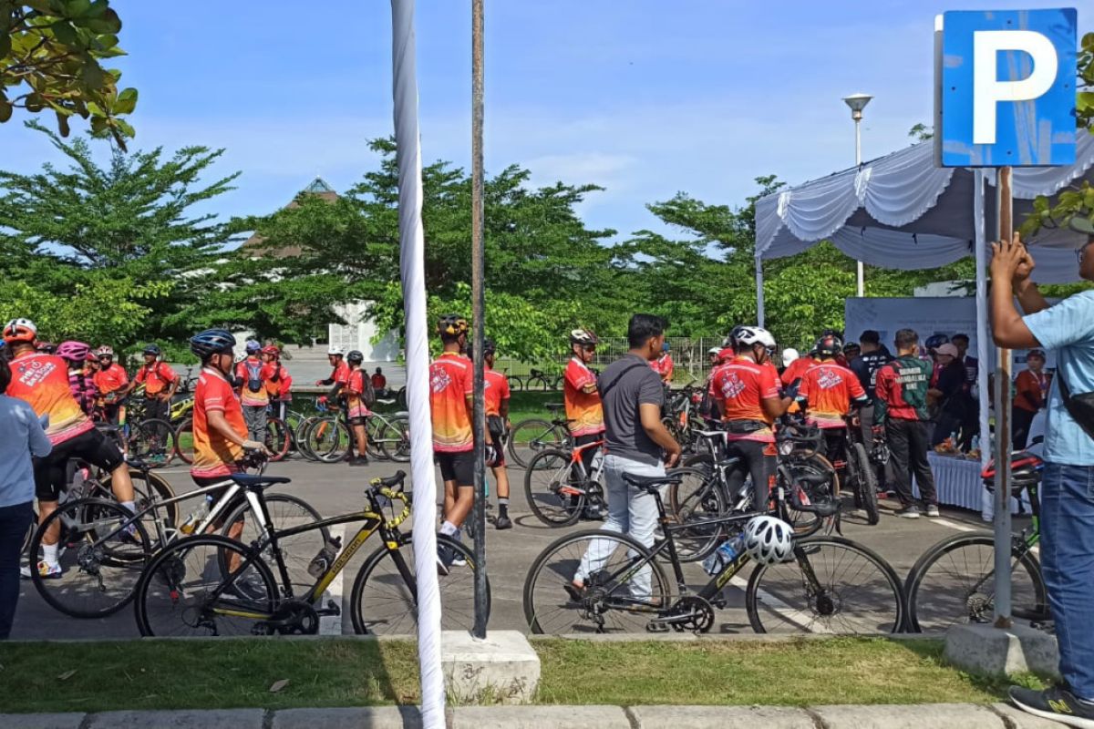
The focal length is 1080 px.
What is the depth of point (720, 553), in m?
6.129
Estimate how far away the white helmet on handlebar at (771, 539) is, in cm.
572.3
